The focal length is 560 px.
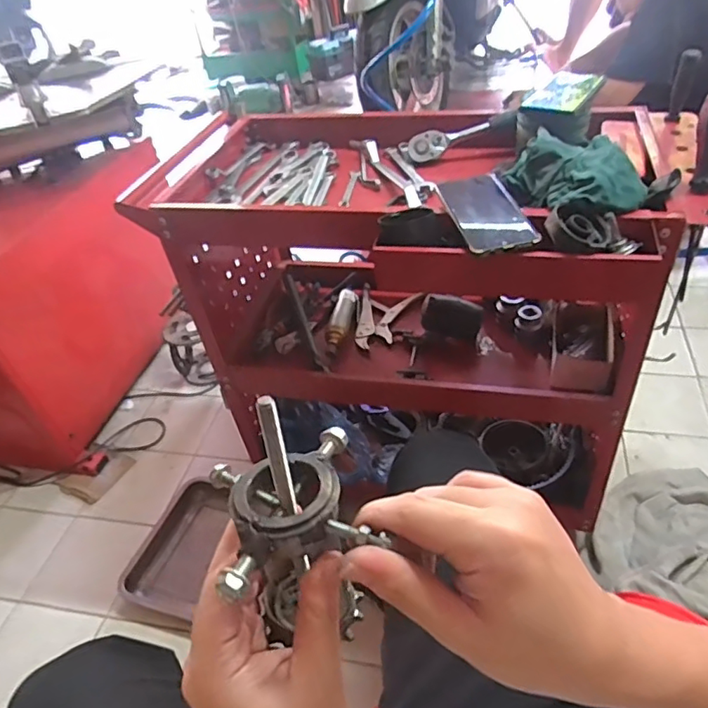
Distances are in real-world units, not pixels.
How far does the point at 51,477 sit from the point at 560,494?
1.147m

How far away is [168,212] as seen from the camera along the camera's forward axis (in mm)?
751

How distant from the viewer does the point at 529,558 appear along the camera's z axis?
0.695 ft

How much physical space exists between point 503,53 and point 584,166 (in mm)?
1664

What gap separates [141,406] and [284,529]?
52.83 inches

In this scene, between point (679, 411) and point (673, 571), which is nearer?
point (673, 571)

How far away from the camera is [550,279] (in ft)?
2.322

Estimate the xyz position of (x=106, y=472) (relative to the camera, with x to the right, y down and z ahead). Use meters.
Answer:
(-0.577, 0.277, 1.312)

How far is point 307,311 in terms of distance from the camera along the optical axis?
3.570 ft

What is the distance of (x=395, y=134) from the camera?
0.961 meters

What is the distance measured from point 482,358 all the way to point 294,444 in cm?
42.2

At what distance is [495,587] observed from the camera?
207 mm

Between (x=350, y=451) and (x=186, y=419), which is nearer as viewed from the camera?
(x=350, y=451)

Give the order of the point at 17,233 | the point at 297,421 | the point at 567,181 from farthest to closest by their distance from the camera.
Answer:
1. the point at 17,233
2. the point at 297,421
3. the point at 567,181

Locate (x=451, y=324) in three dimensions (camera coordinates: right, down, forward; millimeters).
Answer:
(173, -52, 977)

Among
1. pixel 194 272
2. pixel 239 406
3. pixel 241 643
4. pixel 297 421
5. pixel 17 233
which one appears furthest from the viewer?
pixel 17 233

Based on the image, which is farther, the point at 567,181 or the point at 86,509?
the point at 86,509

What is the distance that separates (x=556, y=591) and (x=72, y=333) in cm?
148.0

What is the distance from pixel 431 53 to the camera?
1447 millimetres

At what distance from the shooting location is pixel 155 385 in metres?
1.513

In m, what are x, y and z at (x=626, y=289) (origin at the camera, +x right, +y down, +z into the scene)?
(0.340, -0.081, 0.683)

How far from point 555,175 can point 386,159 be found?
1.086 feet

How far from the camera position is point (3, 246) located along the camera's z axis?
54.64 inches
